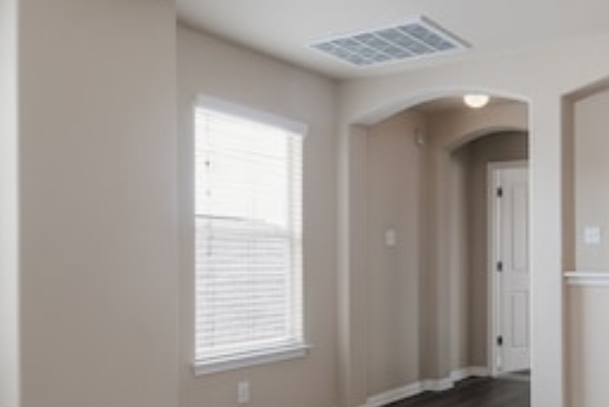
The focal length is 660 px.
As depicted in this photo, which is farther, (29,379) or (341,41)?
(341,41)

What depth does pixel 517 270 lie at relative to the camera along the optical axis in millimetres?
6789

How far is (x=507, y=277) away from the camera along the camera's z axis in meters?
6.75

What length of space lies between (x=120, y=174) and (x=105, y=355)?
2.81ft

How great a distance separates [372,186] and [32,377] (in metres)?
3.07

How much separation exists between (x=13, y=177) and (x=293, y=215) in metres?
2.04

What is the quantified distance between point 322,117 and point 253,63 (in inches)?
28.1

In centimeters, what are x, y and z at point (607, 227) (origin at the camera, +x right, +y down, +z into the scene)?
(254, 19, 511)

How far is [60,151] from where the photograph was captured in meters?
3.19

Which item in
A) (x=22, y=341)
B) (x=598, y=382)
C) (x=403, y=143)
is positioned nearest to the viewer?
(x=22, y=341)

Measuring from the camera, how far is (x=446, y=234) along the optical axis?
6.33m

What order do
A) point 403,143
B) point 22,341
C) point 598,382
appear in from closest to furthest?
point 22,341 → point 598,382 → point 403,143

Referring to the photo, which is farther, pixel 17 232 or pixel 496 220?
pixel 496 220

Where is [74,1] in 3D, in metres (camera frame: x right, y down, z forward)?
(-0.96, -0.87, 3.30)

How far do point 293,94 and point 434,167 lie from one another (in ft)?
6.31

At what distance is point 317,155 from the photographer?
4.96 metres

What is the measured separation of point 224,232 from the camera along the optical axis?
4333 mm

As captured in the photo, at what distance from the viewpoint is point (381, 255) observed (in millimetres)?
5495

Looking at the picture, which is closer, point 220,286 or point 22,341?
point 22,341

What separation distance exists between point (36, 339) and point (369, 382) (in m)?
2.93

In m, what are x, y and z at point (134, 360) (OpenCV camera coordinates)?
(-0.79, 0.78, 3.38)

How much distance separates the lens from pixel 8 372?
3.02 m

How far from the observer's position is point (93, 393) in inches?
126
